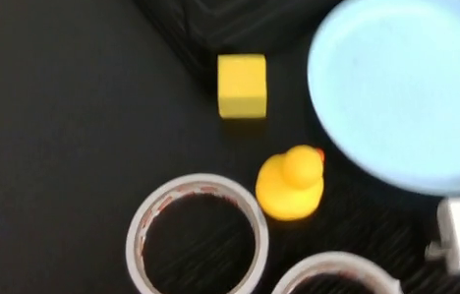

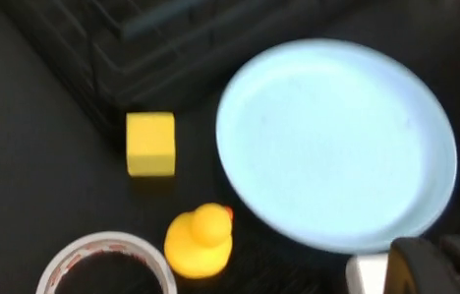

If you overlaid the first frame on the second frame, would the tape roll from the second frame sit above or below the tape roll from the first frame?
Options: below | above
below

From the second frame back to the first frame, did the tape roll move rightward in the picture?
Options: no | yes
yes

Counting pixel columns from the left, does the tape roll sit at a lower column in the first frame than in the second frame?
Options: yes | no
no

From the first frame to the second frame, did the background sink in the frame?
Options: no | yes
yes

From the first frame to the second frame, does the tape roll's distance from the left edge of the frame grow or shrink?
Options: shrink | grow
shrink

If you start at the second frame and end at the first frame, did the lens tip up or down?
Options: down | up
down

